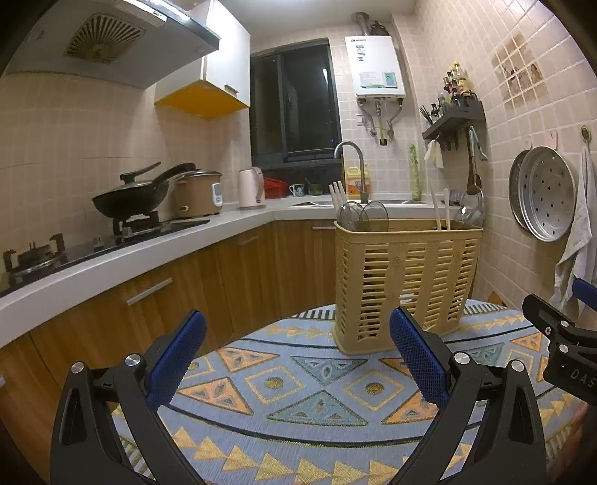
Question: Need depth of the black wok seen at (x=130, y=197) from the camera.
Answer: Around 0.574 m.

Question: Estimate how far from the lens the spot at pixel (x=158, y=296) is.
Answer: Around 0.455 m.

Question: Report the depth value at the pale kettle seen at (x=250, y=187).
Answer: Around 1.256 m.

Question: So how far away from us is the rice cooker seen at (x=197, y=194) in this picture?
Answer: Around 1.062 m.

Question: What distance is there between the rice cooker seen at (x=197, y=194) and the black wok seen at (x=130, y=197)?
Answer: Around 0.501 m.

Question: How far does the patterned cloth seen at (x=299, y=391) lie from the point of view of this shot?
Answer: Around 0.198 m.

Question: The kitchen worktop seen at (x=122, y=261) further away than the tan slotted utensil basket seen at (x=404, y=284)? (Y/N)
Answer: Y.

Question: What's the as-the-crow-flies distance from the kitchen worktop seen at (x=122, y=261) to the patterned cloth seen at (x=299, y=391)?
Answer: Around 0.389 m.

